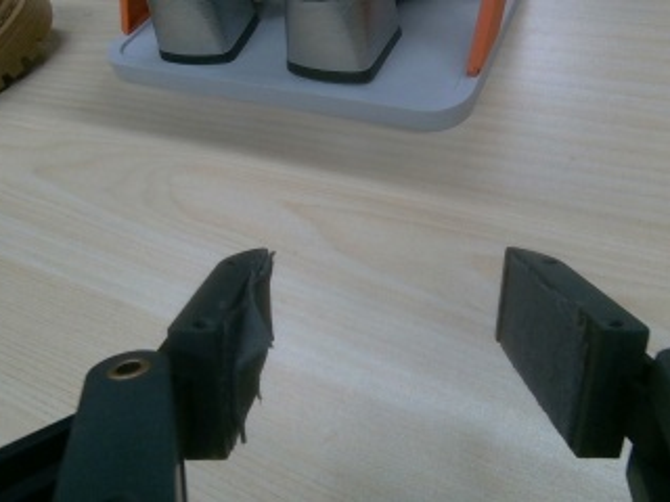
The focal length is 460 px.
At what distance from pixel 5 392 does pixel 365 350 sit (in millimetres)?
142

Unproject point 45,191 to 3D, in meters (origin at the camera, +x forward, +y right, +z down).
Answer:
(0.245, -0.155, -0.032)

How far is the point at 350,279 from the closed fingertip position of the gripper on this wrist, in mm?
68

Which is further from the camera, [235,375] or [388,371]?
[388,371]

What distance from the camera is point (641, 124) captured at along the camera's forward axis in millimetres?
199

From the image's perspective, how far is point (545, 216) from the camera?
18.0 centimetres

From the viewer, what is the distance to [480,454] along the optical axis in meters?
0.14

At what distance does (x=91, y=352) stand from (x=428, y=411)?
0.13m

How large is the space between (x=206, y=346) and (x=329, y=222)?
0.14 m

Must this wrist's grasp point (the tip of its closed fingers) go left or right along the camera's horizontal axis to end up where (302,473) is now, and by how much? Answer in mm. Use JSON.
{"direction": "left", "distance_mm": 21}

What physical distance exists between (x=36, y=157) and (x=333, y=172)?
17.8 cm

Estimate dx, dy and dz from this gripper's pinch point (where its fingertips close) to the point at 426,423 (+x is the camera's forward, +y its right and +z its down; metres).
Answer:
(0.032, 0.018, 0.049)

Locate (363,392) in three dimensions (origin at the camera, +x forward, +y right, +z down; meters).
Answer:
(0.154, 0.010, 0.048)

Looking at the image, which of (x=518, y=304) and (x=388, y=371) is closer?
(x=518, y=304)

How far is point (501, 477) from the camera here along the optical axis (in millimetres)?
132

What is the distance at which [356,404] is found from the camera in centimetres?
15.2

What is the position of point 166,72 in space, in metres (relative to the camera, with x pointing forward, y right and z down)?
(0.273, -0.100, -0.107)

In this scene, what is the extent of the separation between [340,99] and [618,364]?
7.50 inches

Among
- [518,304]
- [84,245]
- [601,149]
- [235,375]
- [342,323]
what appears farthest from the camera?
[84,245]

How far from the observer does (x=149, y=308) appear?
18.9 cm

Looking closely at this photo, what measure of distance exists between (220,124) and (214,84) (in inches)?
1.13

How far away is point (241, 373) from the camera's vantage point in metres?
0.08

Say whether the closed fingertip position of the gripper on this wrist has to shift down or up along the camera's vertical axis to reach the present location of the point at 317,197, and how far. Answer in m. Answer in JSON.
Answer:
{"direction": "up", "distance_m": 0.031}

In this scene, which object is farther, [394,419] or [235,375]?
[394,419]

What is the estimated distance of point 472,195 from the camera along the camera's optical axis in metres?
0.19

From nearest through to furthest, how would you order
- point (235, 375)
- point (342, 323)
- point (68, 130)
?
point (235, 375) < point (342, 323) < point (68, 130)

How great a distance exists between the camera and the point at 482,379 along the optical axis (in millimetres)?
149
